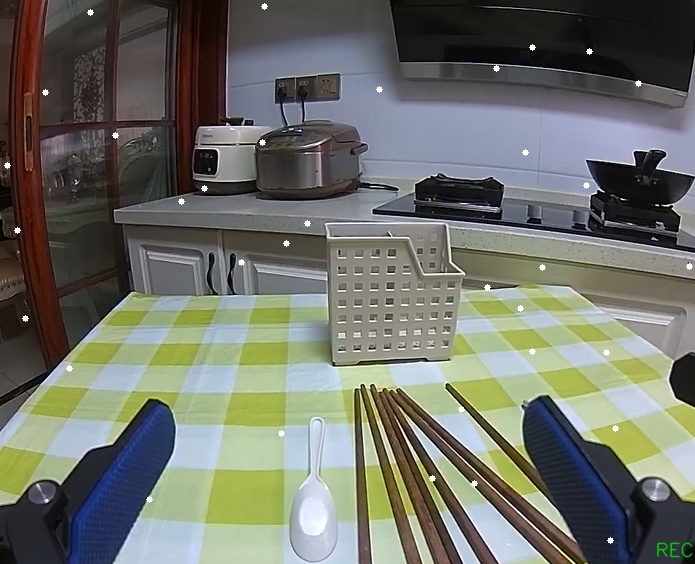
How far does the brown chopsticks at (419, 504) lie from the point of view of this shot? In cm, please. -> Somewhere near 27.0 centimeters.
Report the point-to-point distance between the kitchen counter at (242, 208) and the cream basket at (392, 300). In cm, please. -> Looks like 67.6 centimeters.
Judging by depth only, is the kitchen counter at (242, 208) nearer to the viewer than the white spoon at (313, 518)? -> No.
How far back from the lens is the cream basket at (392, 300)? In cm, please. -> Depth: 45.0 centimeters.
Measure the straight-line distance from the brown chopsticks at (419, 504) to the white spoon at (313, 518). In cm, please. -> Around 7.8 centimeters.
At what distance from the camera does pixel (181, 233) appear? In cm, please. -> That's 104.6 centimeters.
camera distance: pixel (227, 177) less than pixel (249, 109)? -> Yes.
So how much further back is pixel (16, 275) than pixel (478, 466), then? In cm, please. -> Something like 136.4 centimeters.
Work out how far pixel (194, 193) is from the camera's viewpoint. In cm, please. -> Somewhere near 138.3 centimeters.
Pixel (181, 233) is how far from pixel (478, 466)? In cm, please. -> 95.9 centimeters
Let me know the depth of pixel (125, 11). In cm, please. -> About 108.9 centimeters.
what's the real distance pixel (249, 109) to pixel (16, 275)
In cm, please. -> 147.7 centimeters
